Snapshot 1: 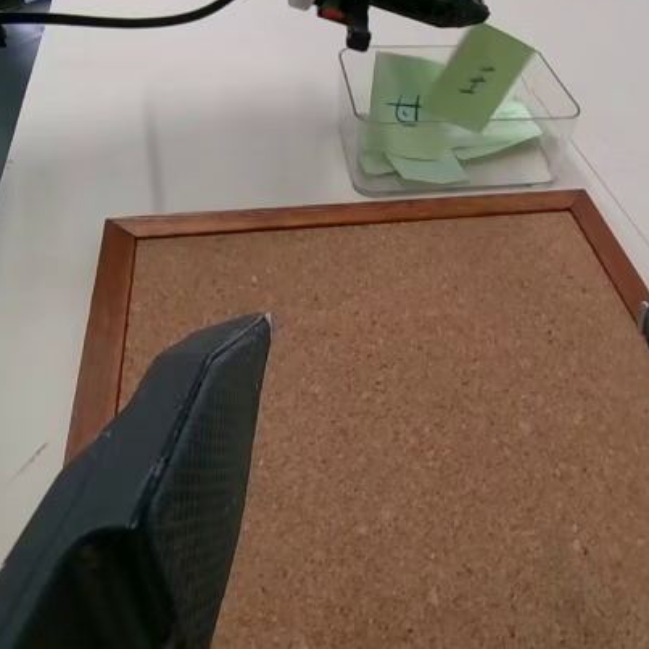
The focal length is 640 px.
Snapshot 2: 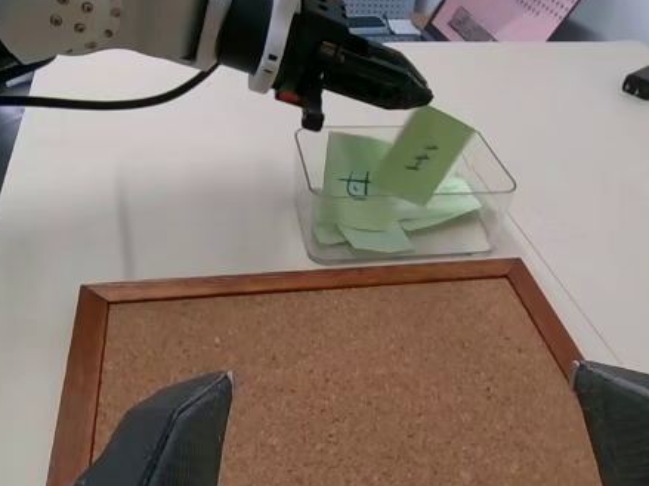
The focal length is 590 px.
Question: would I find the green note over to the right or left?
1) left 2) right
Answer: 2) right

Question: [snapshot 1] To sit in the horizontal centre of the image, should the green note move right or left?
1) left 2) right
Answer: 1) left

